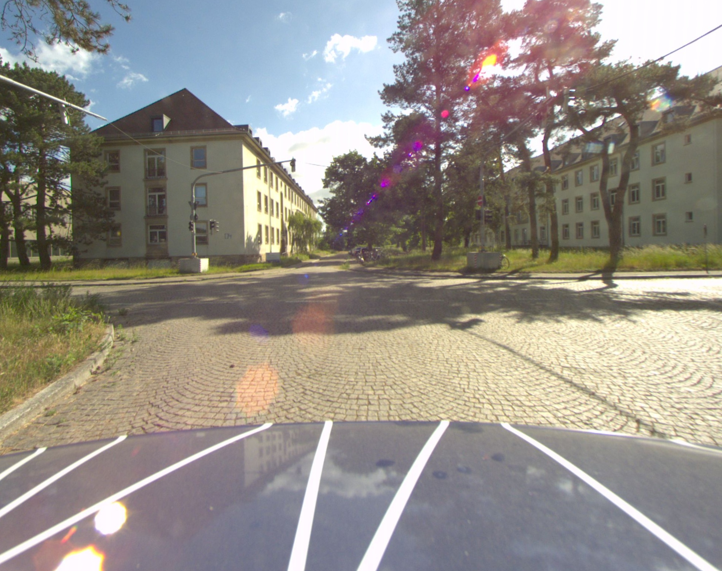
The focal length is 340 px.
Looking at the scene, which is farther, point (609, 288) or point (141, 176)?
point (141, 176)

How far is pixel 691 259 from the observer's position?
1925cm

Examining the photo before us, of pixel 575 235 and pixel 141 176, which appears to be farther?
pixel 575 235

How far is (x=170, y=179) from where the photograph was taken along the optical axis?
29.3 meters

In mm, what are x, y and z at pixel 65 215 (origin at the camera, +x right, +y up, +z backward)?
(-22742, 5316, -23821)

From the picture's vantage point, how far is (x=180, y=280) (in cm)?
1868

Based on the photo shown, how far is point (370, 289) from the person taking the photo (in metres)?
13.2

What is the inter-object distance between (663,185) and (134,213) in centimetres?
5104

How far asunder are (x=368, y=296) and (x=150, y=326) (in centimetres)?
655

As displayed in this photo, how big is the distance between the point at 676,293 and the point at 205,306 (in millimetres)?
14742

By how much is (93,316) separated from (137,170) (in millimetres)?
28480

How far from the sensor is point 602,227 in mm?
44367

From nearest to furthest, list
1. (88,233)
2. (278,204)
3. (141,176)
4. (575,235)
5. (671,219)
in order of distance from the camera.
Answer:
(88,233) → (141,176) → (671,219) → (278,204) → (575,235)

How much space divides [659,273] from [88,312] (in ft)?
75.3

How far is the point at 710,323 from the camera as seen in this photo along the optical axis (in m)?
8.04

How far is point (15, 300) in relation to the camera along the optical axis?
267 inches

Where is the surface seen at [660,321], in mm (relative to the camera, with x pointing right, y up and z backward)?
(6249, -709, -8050)

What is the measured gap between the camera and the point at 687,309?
9.52 metres

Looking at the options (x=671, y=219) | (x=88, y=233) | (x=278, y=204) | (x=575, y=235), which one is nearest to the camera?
(x=88, y=233)

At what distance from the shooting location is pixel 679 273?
17984 millimetres

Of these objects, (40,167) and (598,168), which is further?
(598,168)

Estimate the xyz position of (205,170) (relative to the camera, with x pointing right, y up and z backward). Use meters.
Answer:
(-14.44, 10.52, -29.37)

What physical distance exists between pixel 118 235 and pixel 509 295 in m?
35.1
